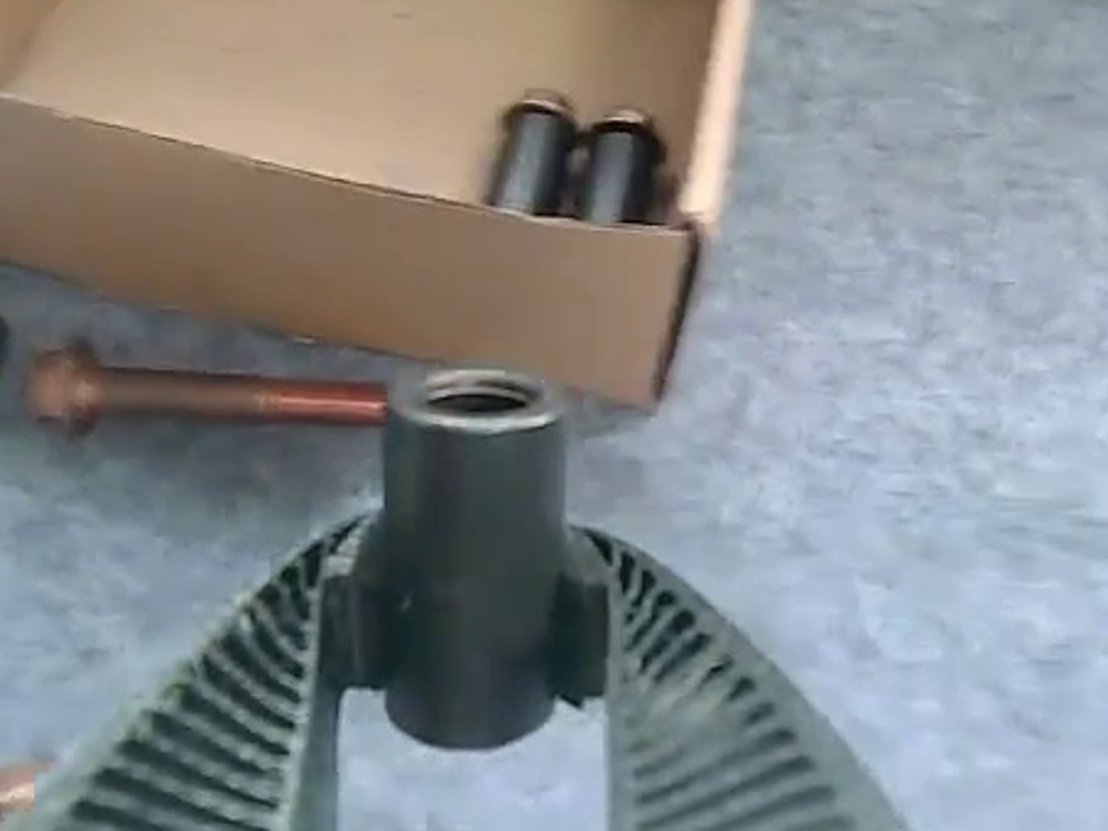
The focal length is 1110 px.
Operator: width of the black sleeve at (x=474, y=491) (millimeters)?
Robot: 19mm
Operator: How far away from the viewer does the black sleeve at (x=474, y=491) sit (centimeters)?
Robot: 10.7cm
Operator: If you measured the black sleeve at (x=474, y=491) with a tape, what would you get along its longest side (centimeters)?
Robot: 3.9cm
